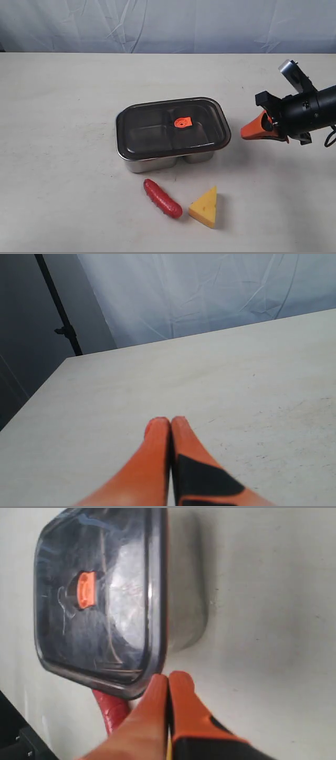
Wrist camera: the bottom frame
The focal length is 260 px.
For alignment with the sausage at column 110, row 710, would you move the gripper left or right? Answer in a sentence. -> That's left.
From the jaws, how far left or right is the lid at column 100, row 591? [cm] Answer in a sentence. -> It's 4.8 centimeters left.
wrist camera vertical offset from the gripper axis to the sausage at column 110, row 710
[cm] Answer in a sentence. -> Nudge it 11.9 centimeters down.
